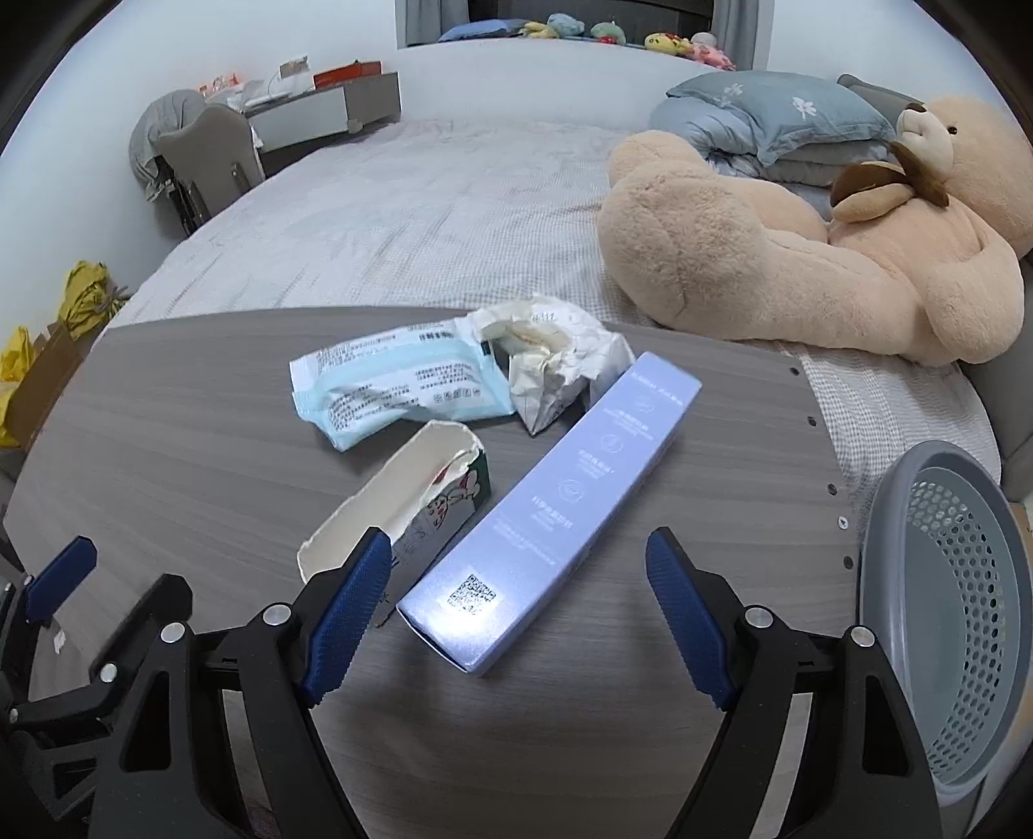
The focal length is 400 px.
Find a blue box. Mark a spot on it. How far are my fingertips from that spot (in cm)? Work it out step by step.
Where the fingertips would meet: pixel (522, 550), depth ≈ 12.9 cm
Blue box: pixel (489, 586), depth ≈ 11.4 cm
Ahead = object depth − fingertip depth = 11.4 − 12.9 = -1.5 cm
Right of the fingertips ≈ -1.0 cm
Down from the fingertips ≈ 0.8 cm
Distance = √(ahead² + right² + down²) = √((-1.5)² + (-1.0)² + 0.8²) = 2.0 cm
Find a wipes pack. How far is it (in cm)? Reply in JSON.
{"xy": [425, 371], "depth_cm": 18.6}
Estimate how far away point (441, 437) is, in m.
0.15
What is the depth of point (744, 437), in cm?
20.0
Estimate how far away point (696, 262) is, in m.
0.29
